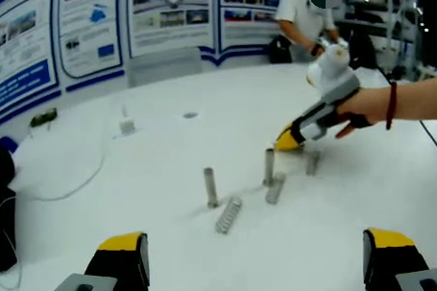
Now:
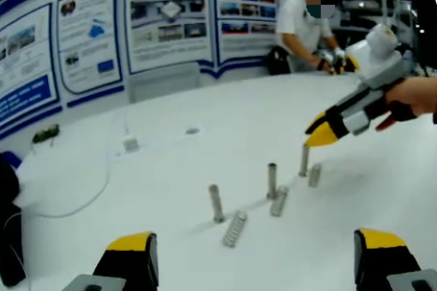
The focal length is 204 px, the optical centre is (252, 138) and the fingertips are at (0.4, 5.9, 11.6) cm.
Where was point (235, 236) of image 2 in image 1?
[229, 222]
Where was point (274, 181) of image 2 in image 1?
[271, 168]
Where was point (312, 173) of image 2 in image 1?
[310, 161]
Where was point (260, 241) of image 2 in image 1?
[255, 228]
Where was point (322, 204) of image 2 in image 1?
[319, 193]
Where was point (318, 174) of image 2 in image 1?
[316, 162]
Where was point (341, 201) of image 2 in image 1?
[339, 191]
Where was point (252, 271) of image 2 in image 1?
[245, 259]
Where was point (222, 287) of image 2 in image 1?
[214, 275]
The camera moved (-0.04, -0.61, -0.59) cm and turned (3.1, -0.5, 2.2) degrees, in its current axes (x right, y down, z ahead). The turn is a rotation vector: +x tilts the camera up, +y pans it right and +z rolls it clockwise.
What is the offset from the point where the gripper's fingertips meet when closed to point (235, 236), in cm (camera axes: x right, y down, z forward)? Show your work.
In image 1: (229, 222)
Lens distortion: small
Without the rotation = (229, 222) rotated by (-3.1, 0.5, -2.2) degrees = (234, 236)
Shift in x = 234 - 235 = -1 px, too small to triangulate
Depth ≈ 23.0 cm
Right of the camera ≈ -2.1 cm
Down from the camera ≈ 12.1 cm
From the fingertips = (right, down, depth) - fingertips = (-2.1, 12.1, 23.0) - (0.4, 5.9, 11.6) = (-2.5, 6.2, 11.4) cm
Between the fingers? no
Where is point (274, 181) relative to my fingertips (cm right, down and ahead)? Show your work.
In image 1: (271, 168)
Lens distortion: small
Without the rotation = (271, 168) rotated by (-3.1, 0.5, -2.2) degrees = (274, 179)
Shift in y = 179 - 181 = -2 px, too small to triangulate
Depth ≈ 28.3 cm
Right of the camera = (x - centre x) × depth / focal length = (274 - 252) × 28.3 / 204 = 3.1 cm
Down from the camera = (y - centre y) × depth / focal length = (181 - 138) × 28.3 / 204 = 6.0 cm
From the fingertips = (right, down, depth) - fingertips = (3.1, 6.0, 28.3) - (0.4, 5.9, 11.6) = (2.7, 0.1, 16.7) cm
Between the fingers? no
